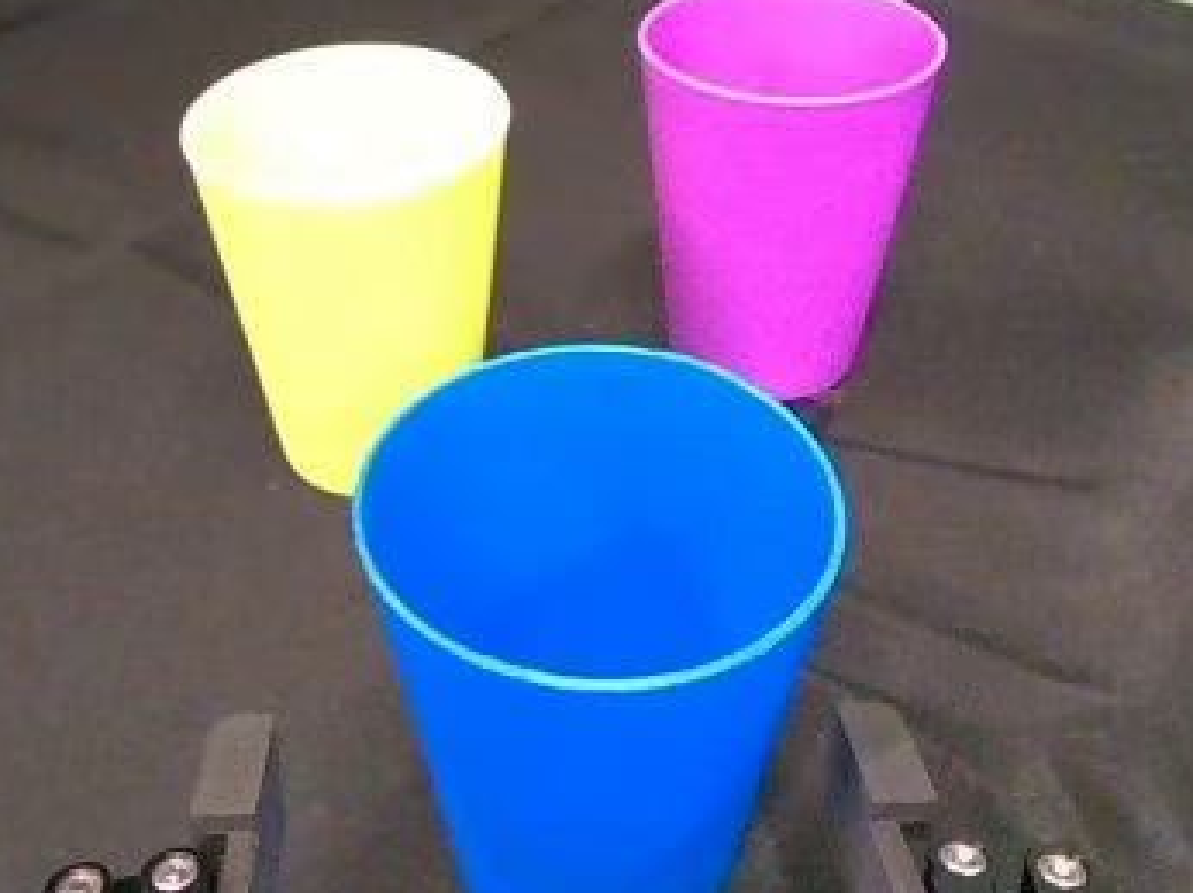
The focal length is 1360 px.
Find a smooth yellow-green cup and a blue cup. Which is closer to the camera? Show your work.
Smooth yellow-green cup: at (343, 160), depth ≈ 29.5 cm
Blue cup: at (598, 529), depth ≈ 22.2 cm
Depths: 22.2 < 29.5
Answer: blue cup
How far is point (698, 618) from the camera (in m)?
0.220
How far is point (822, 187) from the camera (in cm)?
27.3
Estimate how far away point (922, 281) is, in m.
0.354
